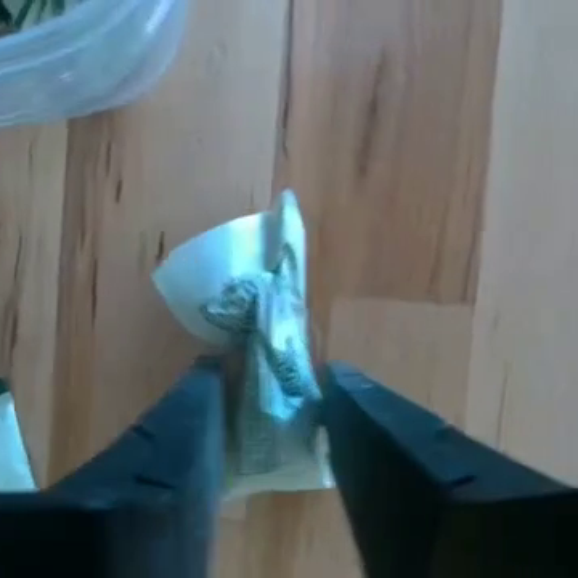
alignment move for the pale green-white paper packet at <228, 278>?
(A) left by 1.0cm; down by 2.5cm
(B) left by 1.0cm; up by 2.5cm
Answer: (B)
